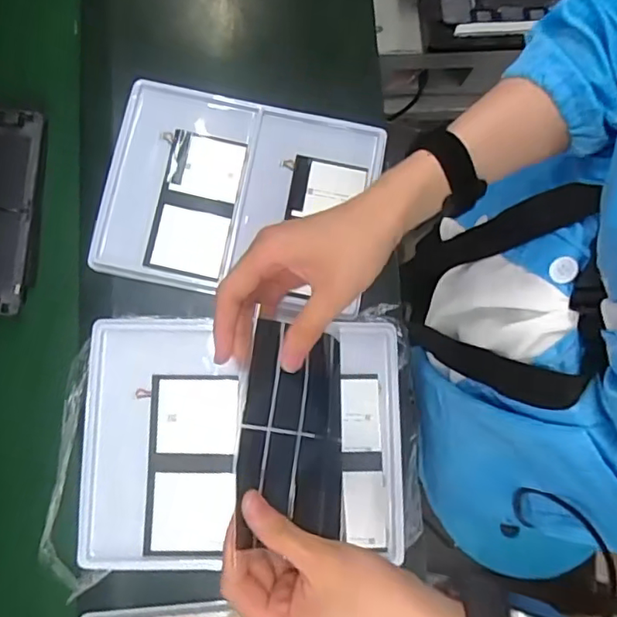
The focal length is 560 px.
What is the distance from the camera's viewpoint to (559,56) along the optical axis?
0.370m

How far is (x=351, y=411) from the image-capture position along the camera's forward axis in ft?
2.005

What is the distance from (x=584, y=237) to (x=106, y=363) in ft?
1.487

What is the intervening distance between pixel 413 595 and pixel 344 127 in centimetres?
53.5

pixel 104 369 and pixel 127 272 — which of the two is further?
pixel 127 272

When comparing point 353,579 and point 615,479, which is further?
point 615,479

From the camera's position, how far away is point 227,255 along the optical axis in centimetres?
68.2

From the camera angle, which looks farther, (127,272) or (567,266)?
(127,272)

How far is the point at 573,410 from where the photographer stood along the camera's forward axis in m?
0.413

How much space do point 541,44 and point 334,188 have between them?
34.1 cm

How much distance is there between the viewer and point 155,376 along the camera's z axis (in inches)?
23.24

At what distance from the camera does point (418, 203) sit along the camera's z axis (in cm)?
37.6

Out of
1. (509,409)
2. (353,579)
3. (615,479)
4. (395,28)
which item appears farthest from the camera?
(395,28)

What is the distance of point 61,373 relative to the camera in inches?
28.43

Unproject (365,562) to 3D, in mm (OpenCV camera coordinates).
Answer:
(32, 148, 351)

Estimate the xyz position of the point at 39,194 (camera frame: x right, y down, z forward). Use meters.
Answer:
(-0.330, -0.139, 0.652)

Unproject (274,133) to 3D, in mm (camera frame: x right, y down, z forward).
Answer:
(-43, -222, 691)

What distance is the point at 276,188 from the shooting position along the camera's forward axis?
683 mm

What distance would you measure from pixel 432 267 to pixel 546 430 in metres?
0.303

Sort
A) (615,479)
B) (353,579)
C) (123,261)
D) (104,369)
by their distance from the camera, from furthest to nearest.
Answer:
(123,261)
(104,369)
(615,479)
(353,579)

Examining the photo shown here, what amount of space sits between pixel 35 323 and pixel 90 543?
29.8 centimetres

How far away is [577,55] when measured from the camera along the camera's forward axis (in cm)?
36.9

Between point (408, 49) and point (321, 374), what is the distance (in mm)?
577
